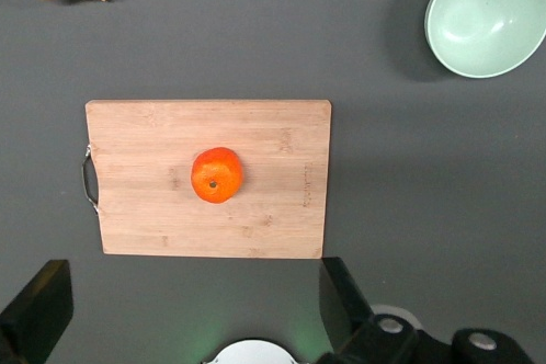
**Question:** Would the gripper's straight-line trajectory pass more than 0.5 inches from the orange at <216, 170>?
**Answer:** Yep

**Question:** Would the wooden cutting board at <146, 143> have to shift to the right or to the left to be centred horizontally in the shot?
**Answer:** Right

